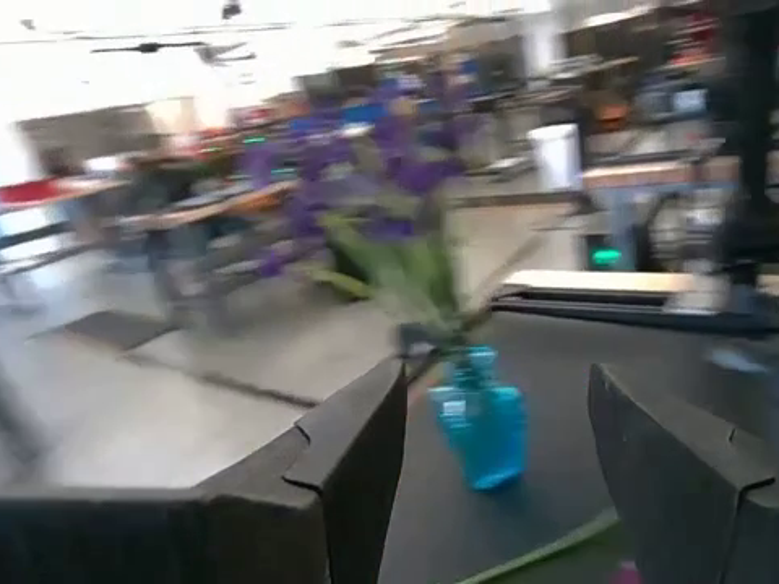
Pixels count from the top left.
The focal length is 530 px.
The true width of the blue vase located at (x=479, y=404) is 7.7 cm.
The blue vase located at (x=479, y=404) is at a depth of 48.2 cm.
